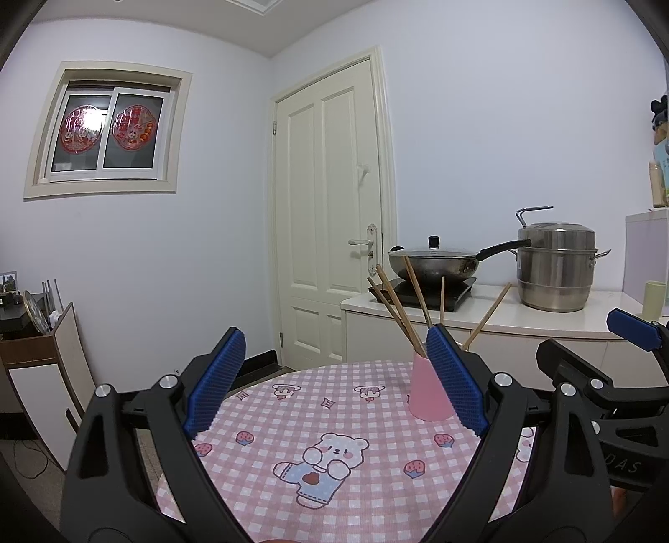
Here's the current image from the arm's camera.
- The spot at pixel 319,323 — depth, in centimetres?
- 154.4 centimetres.
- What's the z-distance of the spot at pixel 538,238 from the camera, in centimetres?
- Estimated at 54.3 centimetres.
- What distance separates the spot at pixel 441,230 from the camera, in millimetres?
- Estimated at 1041 millimetres.
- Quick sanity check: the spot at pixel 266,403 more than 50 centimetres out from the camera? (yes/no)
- No.
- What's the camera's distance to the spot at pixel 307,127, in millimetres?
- Maybe 1479 millimetres.
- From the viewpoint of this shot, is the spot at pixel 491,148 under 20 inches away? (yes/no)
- No.
